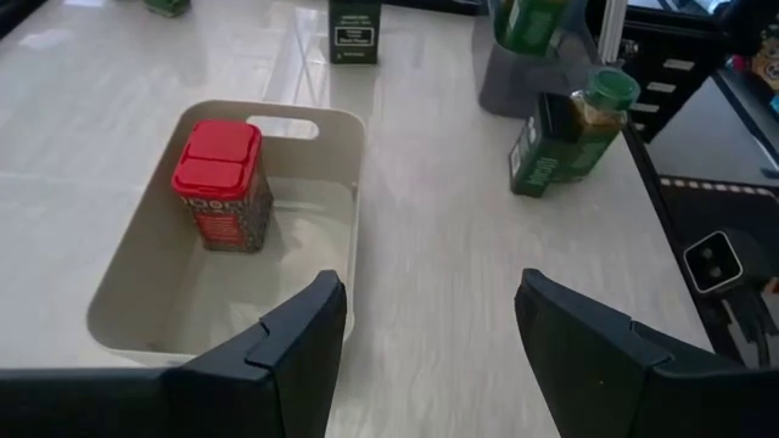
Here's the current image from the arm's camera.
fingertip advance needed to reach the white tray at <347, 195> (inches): 10
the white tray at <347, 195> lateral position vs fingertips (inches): 2 to the left
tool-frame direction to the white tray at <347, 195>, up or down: down
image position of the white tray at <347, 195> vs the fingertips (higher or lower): higher
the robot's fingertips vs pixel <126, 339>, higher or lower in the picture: higher
